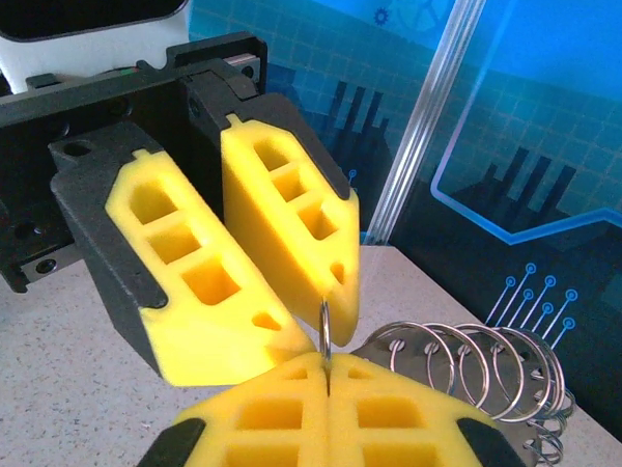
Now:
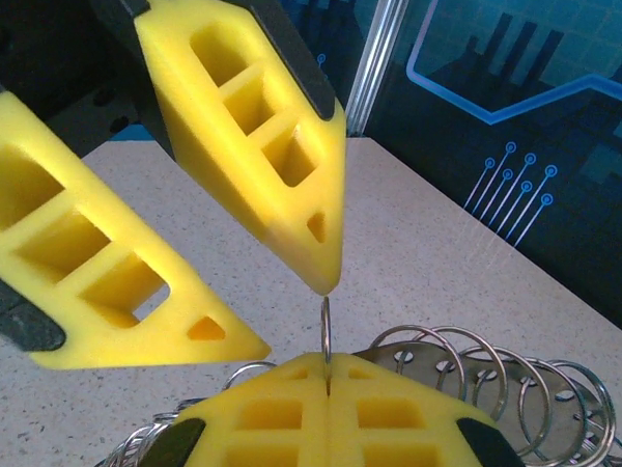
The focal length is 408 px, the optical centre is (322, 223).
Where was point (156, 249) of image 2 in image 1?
moved
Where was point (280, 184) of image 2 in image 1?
moved
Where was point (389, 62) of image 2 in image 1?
[414, 180]
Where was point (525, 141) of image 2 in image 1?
[544, 264]
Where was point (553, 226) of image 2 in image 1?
[576, 352]
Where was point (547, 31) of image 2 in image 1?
[561, 166]
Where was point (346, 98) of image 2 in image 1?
[373, 208]
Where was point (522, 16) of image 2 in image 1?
[537, 151]
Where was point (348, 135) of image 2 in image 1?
[372, 241]
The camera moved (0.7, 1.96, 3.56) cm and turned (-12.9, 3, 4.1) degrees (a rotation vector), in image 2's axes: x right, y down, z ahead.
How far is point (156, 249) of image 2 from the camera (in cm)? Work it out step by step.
Same point in image 1: it moved, so can't triangulate
Depth by eye ≈ 7.0 cm
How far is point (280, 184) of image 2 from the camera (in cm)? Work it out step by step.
Same point in image 1: it moved, so can't triangulate
Depth by eye ≈ 8.1 cm
